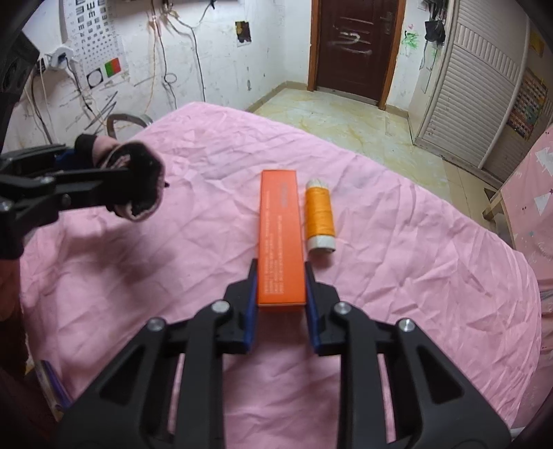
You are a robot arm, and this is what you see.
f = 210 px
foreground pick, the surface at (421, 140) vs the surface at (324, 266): surface at (324, 266)
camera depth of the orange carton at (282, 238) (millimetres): 113
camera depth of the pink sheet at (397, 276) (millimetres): 127
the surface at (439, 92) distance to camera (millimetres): 1074
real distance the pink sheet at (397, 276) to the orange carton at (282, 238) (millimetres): 86
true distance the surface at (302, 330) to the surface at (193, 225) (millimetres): 106
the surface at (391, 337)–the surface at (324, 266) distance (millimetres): 73
